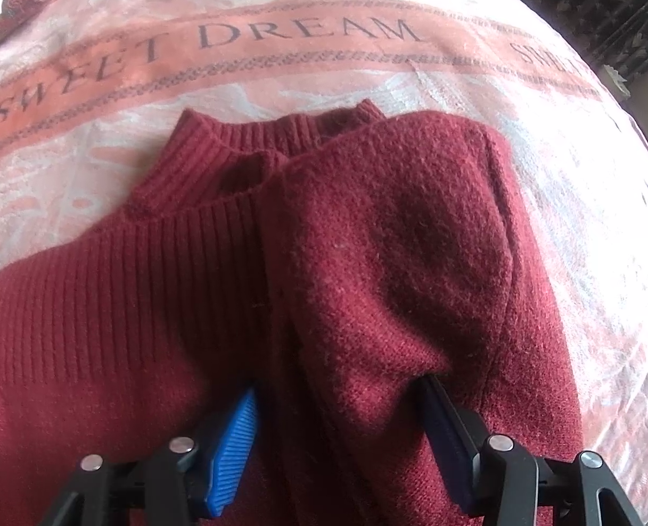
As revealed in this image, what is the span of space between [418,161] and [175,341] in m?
0.113

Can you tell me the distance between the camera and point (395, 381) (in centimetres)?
9.8

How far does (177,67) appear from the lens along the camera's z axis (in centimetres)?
18.9

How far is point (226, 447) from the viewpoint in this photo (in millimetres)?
75

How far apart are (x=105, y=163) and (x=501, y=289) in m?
0.212

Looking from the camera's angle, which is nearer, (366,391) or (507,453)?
(507,453)

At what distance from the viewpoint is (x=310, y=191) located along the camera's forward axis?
10.3 centimetres

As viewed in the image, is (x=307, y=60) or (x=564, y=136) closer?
(x=307, y=60)

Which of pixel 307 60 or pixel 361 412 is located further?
pixel 307 60

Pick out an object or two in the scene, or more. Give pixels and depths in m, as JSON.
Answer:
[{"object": "dark red knit sweater", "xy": [179, 306], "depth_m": 0.123}, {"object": "pink bedspread", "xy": [285, 45], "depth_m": 0.210}]

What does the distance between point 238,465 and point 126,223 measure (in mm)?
121

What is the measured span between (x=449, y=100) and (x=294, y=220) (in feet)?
0.640

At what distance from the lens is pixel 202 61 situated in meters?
0.193

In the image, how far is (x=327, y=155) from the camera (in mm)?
106

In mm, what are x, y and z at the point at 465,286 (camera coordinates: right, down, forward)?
(47, 7, 103)

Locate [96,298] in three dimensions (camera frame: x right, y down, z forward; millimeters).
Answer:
(-101, 13, 118)

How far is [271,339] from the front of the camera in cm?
12.0

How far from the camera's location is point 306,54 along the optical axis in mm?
208
